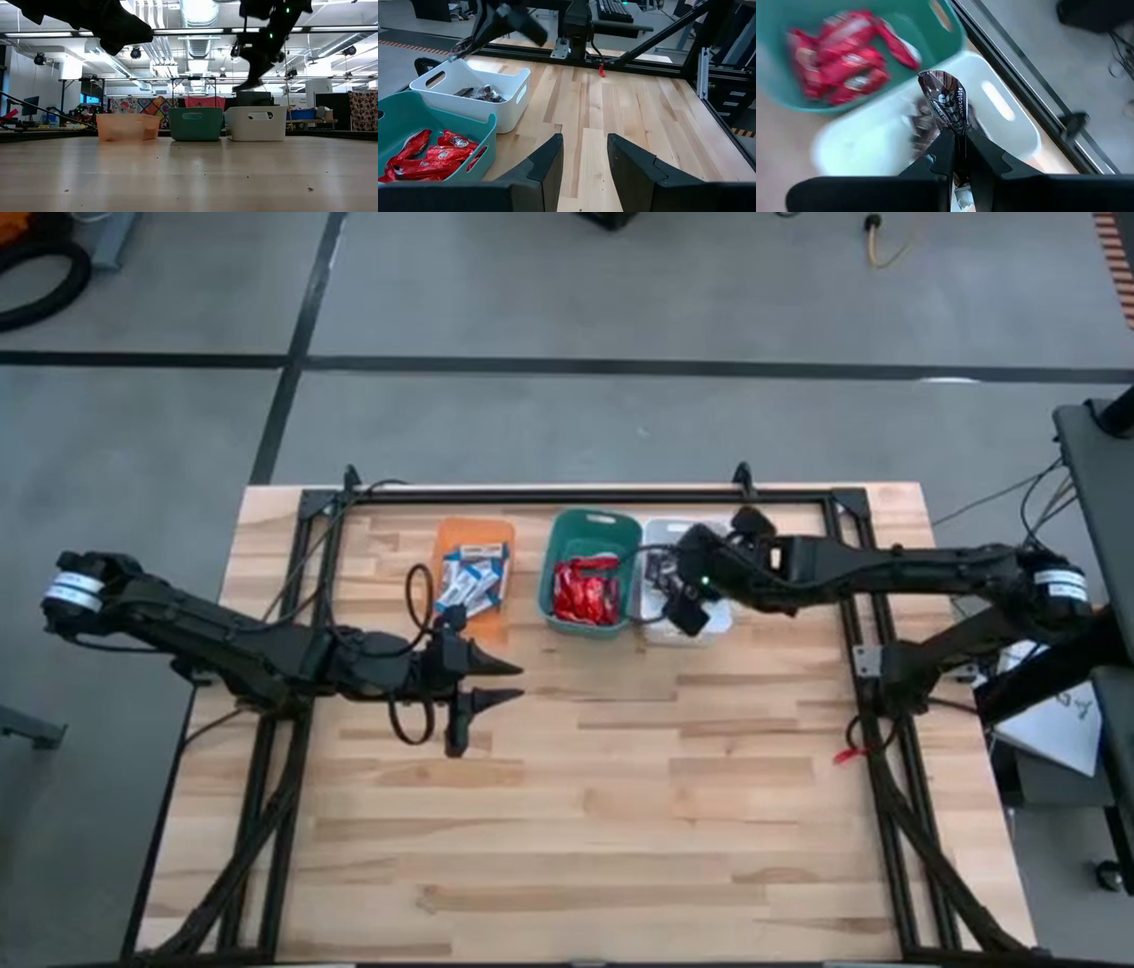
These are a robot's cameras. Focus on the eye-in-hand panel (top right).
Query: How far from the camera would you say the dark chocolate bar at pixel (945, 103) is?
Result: Roughly 11.0 cm.
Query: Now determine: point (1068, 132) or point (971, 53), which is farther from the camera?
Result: Point (1068, 132) is further away.
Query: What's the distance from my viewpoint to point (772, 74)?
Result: Estimated at 17.3 cm.
